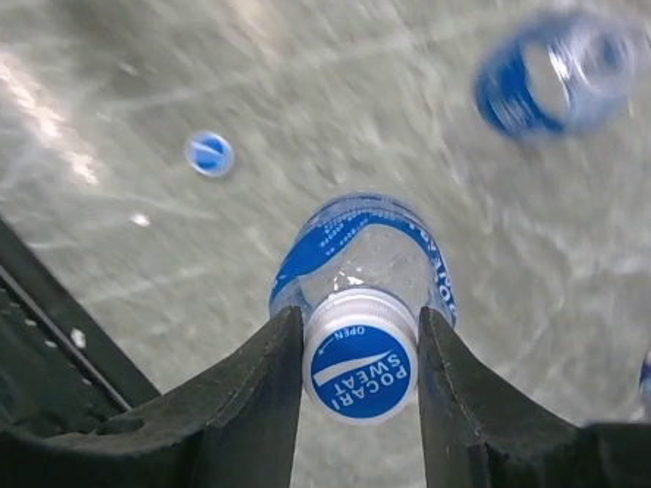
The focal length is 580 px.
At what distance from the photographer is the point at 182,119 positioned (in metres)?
0.426

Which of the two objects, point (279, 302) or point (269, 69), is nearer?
point (279, 302)

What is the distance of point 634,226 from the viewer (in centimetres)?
46.0

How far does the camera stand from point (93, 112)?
422 mm

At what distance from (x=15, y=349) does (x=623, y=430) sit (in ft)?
1.557

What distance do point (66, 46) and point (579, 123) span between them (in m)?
0.343

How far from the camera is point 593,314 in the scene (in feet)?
1.530

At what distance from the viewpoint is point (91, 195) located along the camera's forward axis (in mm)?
428

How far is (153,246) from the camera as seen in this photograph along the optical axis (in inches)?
17.13

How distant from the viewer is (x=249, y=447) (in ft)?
0.297

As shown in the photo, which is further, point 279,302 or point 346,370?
point 279,302

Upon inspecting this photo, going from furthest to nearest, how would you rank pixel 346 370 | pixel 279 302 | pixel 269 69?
pixel 269 69 → pixel 279 302 → pixel 346 370

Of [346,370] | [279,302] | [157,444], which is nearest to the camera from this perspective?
[157,444]

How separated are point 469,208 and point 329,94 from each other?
140 mm

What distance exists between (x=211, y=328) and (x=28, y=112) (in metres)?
0.198

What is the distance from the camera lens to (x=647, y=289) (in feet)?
1.533

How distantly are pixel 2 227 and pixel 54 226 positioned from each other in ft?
0.118

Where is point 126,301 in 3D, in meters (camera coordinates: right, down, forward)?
(-0.145, 0.042, 0.439)

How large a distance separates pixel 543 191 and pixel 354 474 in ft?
0.907

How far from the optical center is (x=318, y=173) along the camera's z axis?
0.437m

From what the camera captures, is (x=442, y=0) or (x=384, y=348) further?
(x=442, y=0)

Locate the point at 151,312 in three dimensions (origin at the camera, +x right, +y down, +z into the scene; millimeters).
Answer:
(-128, 51, 441)

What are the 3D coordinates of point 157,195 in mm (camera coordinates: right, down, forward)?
(-121, -35, 431)
